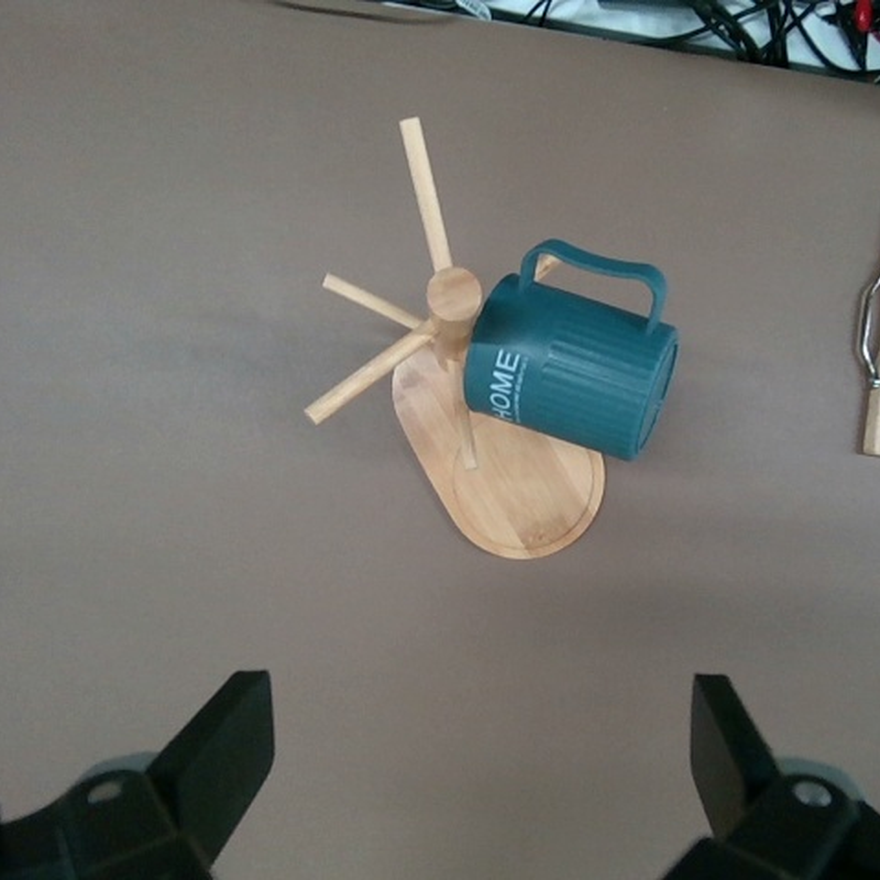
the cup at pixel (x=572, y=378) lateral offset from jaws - right by 33mm
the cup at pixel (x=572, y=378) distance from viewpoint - 354mm
